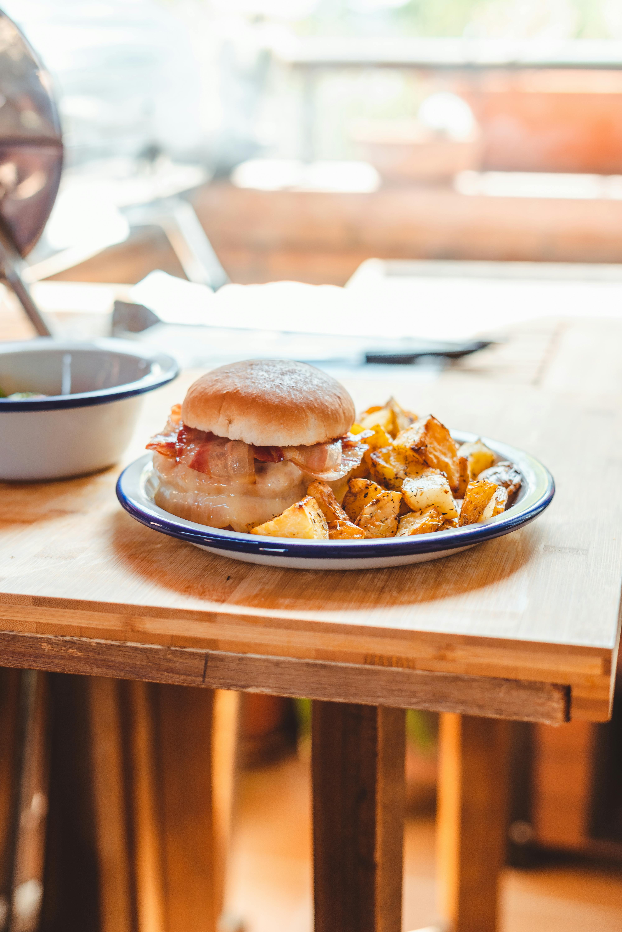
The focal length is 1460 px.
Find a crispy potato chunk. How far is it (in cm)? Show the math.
Pixel: (433, 447)
Opposite edges: (412, 425), (460, 483)
Apparent size = √((460 − 412)² + (483 − 425)²) = 75 px
Real size ≈ 4.4 cm
Depth = focal length × real size ÷ apparent size = 1460 × 4.4 ÷ 75 = 85.7 cm
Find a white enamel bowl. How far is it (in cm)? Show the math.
Pixel: (340, 550)
Opposite edges: (139, 520), (549, 501)
Apparent size = √((549 − 139)² + (520 − 501)²) = 410 px
Real size ≈ 21.7 cm
Depth = focal length × real size ÷ apparent size = 1460 × 21.7 ÷ 410 = 77.3 cm
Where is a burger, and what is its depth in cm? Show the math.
Pixel: (254, 444)
Opposite edges: (158, 481), (352, 403)
Apparent size = √((352 − 158)² + (481 − 403)²) = 209 px
Real size ≈ 11.7 cm
Depth = focal length × real size ÷ apparent size = 1460 × 11.7 ÷ 209 = 81.7 cm
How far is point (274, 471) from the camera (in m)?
0.810
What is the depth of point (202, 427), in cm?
82.2
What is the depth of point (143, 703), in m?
1.224
